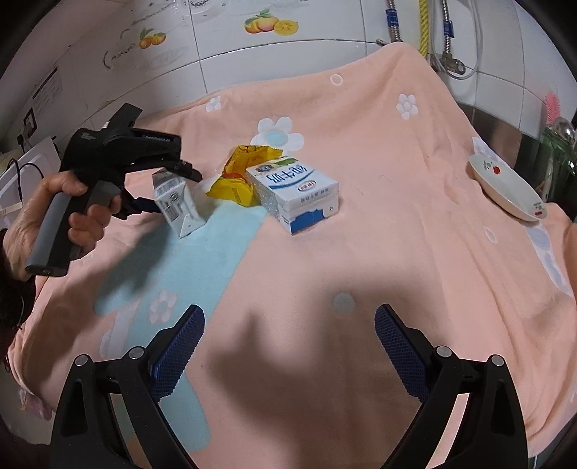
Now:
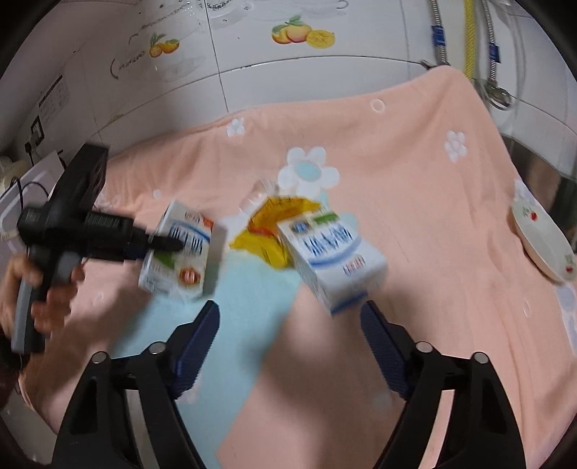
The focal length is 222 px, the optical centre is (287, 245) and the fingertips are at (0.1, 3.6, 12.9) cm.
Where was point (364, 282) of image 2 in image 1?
[317, 198]
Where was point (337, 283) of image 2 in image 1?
[293, 198]
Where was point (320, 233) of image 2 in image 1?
[281, 170]
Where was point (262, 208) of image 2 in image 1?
[232, 156]
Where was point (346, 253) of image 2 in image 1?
[301, 179]
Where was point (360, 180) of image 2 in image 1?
[322, 142]
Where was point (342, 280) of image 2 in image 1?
[297, 195]
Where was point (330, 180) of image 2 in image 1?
[295, 144]
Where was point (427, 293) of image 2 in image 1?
[381, 217]
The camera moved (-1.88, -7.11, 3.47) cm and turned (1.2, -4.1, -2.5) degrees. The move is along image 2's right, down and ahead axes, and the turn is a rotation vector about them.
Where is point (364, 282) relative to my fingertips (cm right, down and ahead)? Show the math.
Same point in image 1: (317, 198)
Lens distortion: small
With the camera's turn undone = (317, 198) rotated by (-1.2, 4.1, 2.5) degrees = (335, 204)
Shift in y = 204 - 282 = -78 px
Pixels from centre = 204 - 245 = -41 px
Depth = (focal length × move down - pixels from centre × move ahead) / shift = (222 × (-7.11) - (-41) × 3.47) / (-78) = (-1578.42 - (-142.27)) / (-78) = -1436.15 / (-78) = 18.4 cm
Right of the camera ≈ 6.8 cm
Down from the camera ≈ 3.3 cm
From the fingertips = (right, down, depth) - fingertips = (6.8, 3.3, 18.4) - (0.1, 3.6, 12.9) = (6.7, -0.3, 5.5) cm
Between the fingers? no
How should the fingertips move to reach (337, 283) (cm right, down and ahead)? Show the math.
Same point in image 1: (293, 198)
Lens distortion: small
With the camera's turn undone = (293, 198) rotated by (-1.2, 4.1, 2.5) degrees = (311, 203)
Shift in y = 203 - 283 = -80 px
Pixels from centre = 203 - 245 = -42 px
Depth = (focal length × move down - pixels from centre × move ahead) / shift = (222 × (-7.11) - (-42) × 3.47) / (-80) = (-1578.42 - (-145.74)) / (-80) = -1432.68 / (-80) = 17.9 cm
Right of the camera ≈ 4.1 cm
Down from the camera ≈ 3.2 cm
From the fingertips = (right, down, depth) - fingertips = (4.1, 3.2, 17.9) - (0.1, 3.6, 12.9) = (4.0, -0.4, 5.0) cm
Between the fingers? no
